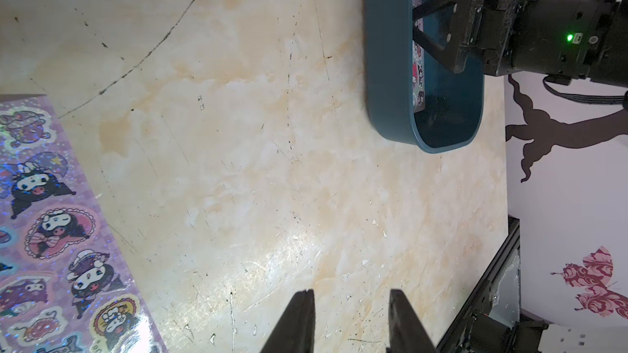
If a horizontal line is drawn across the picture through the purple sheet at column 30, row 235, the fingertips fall below it.
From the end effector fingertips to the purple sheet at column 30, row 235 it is 16.2 centimetres.
